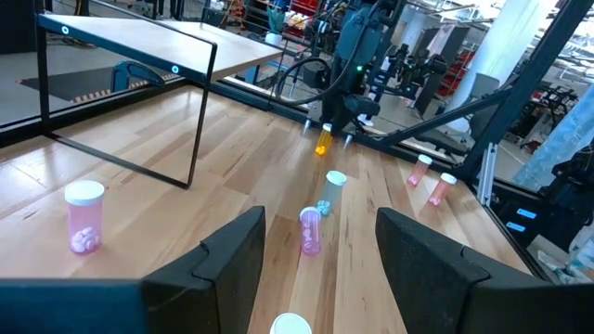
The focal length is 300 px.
Q1. Of the two, the surface at 393,301 and the surface at 232,146, which one is farther back? Reply in plain English.
A1. The surface at 232,146, by depth.

Q2. What's the as-the-crow-flies distance from the surface at 271,247 to the surface at 232,146? Round it. Reply in plain English.
A2. Looks like 24cm.

Q3. Need the closer of the surface at 271,247 and the surface at 87,115 to the camera. Reply in plain English.
A3. The surface at 271,247 sits closer.

Q4. Compared to the surface at 294,183, how much farther from the lens is the surface at 512,104? Round it. Reply in plain English.
A4. Approximately 17cm.

Q5. Estimate the camera's range to the surface at 362,219. Round it. Reply in plain English.
A5. Roughly 45cm.

Q6. Give the 3D distance separating the surface at 362,219 and the surface at 87,115. Round it. Reply in plain English.
A6. Roughly 44cm in a straight line.

